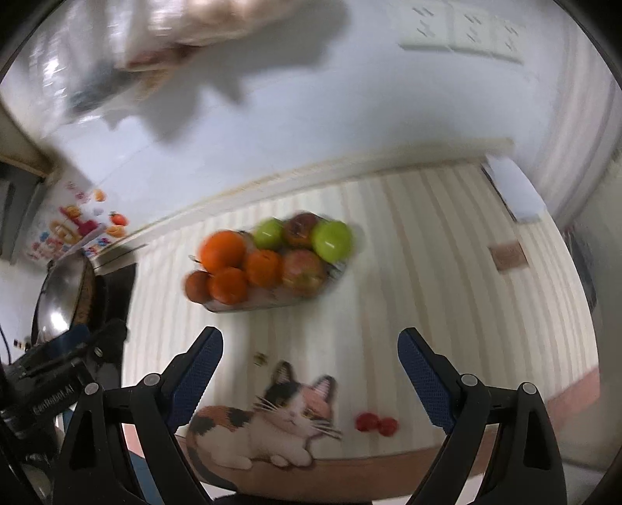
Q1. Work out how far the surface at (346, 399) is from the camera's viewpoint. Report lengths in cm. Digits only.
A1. 28.3

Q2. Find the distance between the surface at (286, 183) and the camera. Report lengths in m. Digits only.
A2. 0.459

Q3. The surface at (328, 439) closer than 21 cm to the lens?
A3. Nope

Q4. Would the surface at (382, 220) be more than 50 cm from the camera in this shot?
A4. Nope

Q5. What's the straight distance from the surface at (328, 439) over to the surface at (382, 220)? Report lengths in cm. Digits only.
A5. 35.4

